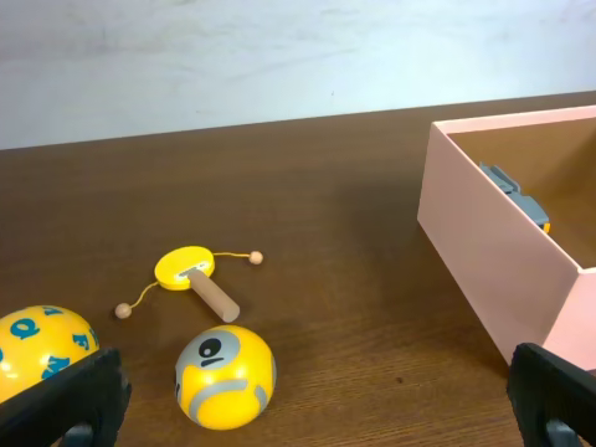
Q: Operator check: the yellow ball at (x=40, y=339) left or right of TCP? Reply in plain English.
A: Horizontally, the yellow ball at (x=40, y=339) is offset from the gripper to the left.
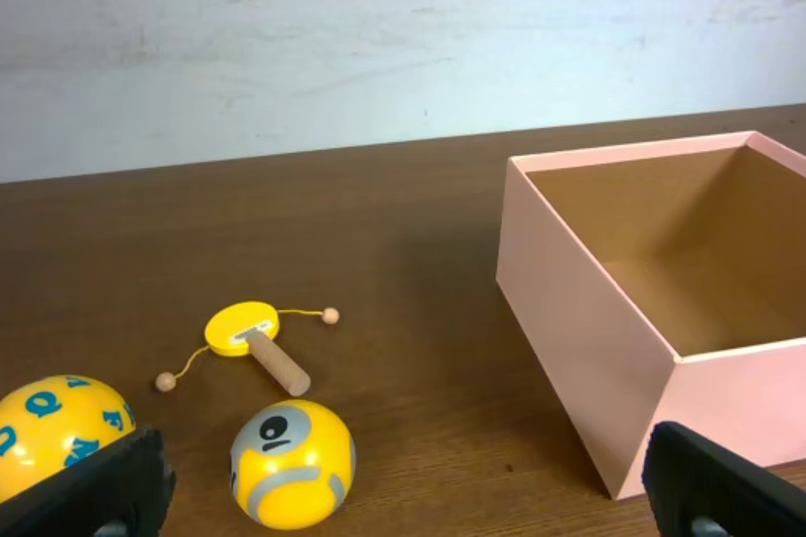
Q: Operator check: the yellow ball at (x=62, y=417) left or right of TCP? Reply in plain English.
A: Horizontally, the yellow ball at (x=62, y=417) is offset from the gripper to the left.
